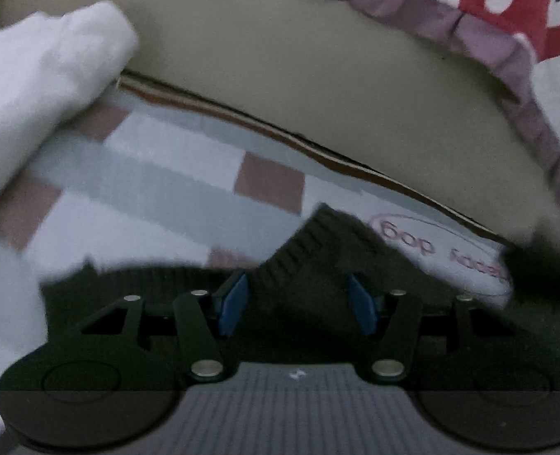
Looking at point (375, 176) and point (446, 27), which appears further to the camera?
point (375, 176)

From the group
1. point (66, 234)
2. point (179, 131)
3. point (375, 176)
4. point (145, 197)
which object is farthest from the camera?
point (375, 176)

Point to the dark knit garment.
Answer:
(324,266)

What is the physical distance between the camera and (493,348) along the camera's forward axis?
0.193 ft

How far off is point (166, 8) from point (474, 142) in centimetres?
43.1

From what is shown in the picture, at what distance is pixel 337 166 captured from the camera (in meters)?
0.379

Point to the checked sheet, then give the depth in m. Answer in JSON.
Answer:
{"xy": [160, 182], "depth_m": 0.263}

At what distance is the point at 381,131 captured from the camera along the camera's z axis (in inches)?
14.11

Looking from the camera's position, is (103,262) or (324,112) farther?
(324,112)

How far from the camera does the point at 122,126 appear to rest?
11.16 inches

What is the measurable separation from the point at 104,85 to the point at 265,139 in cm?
19.9

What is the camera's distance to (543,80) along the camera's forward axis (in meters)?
0.243

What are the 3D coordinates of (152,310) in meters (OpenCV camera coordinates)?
(-0.042, 0.027, 0.091)

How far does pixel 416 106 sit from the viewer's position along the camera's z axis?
1.061ft

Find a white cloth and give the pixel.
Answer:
(32,88)

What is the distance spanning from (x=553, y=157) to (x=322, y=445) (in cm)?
51.2

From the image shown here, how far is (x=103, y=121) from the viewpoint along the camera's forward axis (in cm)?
27.5

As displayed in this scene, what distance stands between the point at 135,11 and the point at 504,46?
0.424 m

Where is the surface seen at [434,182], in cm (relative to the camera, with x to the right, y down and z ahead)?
(22.4, -6.4, 39.8)

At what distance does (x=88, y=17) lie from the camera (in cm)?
20.5
